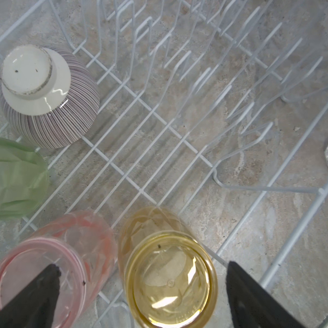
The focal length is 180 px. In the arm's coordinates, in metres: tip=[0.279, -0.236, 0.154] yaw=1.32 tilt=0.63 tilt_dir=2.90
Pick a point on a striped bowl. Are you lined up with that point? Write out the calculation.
Striped bowl: pixel (51, 104)
Where the gripper would land, going straight down: (138, 257)
Offset right in the image ≈ -0.085 m
Offset up in the image ≈ 0.124 m
Image right, in the arm's axes = (cos(yaw), sin(yaw)) = (cos(1.32), sin(1.32)) = (0.248, 0.969)
Image up, in the arm's axes = (-sin(yaw), cos(yaw)) = (-0.969, 0.248)
Move = offset right × image right + offset up × image up = -0.085 × (0.248, 0.969) + 0.124 × (-0.969, 0.248) = (-0.141, -0.052) m
New position = tip + move = (0.279, -0.236) + (-0.141, -0.052) = (0.138, -0.288) m
Distance to move = √((-0.141)² + (-0.052)²) = 0.150 m
Lined up (within 0.02 m)? 0.150 ≥ 0.02, so no
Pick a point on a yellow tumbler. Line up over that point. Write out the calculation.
Yellow tumbler: pixel (168, 273)
Where the gripper would land, going straight down: (138, 257)
Offset right in the image ≈ 0.019 m
Offset up in the image ≈ -0.011 m
Image right, in the arm's axes = (cos(yaw), sin(yaw)) = (cos(1.32), sin(1.32)) = (0.248, 0.969)
Image up, in the arm's axes = (-sin(yaw), cos(yaw)) = (-0.969, 0.248)
Move = offset right × image right + offset up × image up = 0.019 × (0.248, 0.969) + (-0.011) × (-0.969, 0.248) = (0.015, 0.016) m
New position = tip + move = (0.279, -0.236) + (0.015, 0.016) = (0.294, -0.220) m
Distance to move = √(0.015² + 0.016²) = 0.022 m
Lined up already (within 0.02 m)? 0.022 ≥ 0.02, so no
